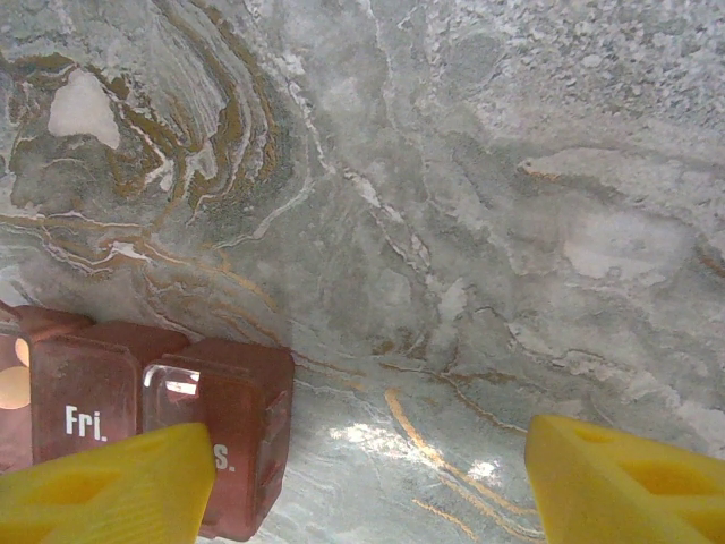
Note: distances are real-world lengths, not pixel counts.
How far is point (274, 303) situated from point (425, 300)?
0.037 meters

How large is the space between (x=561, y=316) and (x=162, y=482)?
8.5 cm

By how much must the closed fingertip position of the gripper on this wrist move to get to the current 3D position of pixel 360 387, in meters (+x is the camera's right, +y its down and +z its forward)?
(-0.002, -0.007, 0.016)

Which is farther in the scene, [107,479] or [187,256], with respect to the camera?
[187,256]

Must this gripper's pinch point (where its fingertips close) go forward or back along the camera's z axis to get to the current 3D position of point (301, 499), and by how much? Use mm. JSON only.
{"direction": "forward", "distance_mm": 24}

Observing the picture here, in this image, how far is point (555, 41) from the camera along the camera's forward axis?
0.294 feet

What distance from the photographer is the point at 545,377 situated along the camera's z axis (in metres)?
0.100

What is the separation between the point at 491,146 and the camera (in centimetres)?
9.5

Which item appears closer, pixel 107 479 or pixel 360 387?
pixel 107 479

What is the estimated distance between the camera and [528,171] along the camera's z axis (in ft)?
0.310

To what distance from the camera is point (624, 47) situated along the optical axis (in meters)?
0.087

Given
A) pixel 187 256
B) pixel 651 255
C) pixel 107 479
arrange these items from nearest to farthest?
pixel 107 479 → pixel 651 255 → pixel 187 256

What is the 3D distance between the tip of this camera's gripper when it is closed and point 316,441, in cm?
2.6

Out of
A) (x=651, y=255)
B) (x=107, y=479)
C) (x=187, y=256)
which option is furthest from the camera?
(x=187, y=256)

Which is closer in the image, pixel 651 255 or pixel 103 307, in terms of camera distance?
pixel 651 255

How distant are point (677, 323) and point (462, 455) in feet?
0.183

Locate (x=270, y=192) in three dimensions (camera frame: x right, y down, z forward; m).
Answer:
(-0.023, -0.019, 0.106)

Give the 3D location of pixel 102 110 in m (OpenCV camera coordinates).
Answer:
(-0.067, -0.041, 0.112)

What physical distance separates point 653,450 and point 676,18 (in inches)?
3.18

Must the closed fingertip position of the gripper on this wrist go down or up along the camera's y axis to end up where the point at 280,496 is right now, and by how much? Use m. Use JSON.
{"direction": "down", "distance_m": 0.025}

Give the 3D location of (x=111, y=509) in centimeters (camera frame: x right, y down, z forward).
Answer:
(-3.5, 3.3, 6.0)

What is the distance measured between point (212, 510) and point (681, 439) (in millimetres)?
104

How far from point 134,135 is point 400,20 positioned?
0.071m

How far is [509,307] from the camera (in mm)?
99

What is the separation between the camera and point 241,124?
0.105m

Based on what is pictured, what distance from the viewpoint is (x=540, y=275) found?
97mm

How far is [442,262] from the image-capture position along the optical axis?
10.1cm
